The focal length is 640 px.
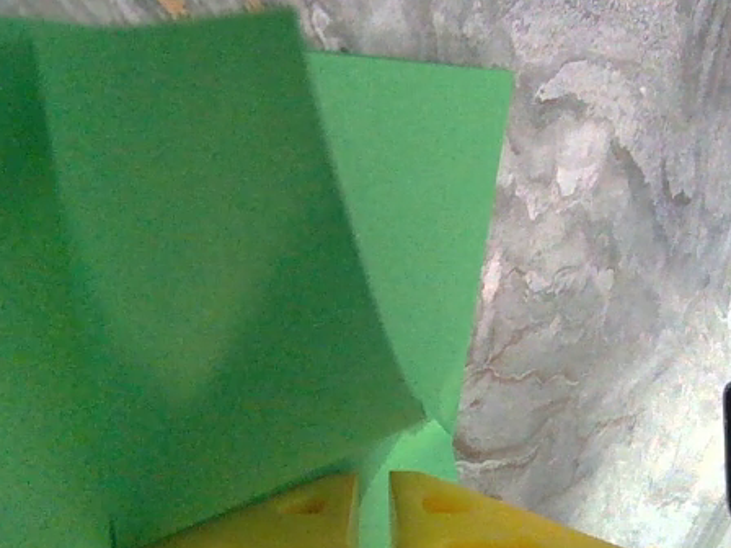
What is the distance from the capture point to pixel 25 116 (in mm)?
51

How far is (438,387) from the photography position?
11.0 centimetres

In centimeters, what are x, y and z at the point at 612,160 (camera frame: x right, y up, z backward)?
(5.6, 2.6, -14.5)

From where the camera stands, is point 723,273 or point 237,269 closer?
point 237,269

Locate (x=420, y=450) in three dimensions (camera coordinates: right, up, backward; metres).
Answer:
(0.009, -0.030, -0.109)

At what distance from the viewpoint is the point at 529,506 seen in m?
0.164

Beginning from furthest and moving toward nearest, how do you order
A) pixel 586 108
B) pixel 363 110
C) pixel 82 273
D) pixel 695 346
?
pixel 695 346 > pixel 586 108 > pixel 363 110 > pixel 82 273

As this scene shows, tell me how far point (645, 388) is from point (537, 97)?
0.150m

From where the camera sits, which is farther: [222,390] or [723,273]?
[723,273]

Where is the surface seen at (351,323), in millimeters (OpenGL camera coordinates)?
(-2, -7, -87)

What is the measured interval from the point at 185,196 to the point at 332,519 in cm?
4.1

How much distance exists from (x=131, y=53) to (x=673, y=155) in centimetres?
16.4

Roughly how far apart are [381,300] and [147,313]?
0.120ft

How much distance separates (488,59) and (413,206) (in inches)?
1.03

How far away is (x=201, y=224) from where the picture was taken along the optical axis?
0.065 m

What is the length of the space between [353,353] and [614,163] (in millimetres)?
90

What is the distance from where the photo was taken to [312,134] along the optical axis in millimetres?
72

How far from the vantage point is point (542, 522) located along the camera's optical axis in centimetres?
7.3

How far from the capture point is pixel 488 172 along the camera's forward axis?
10.4 cm

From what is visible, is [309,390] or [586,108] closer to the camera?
[309,390]

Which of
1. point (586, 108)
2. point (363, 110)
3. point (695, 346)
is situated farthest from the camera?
point (695, 346)

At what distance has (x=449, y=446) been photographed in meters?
0.117

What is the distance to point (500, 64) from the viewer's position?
0.099m
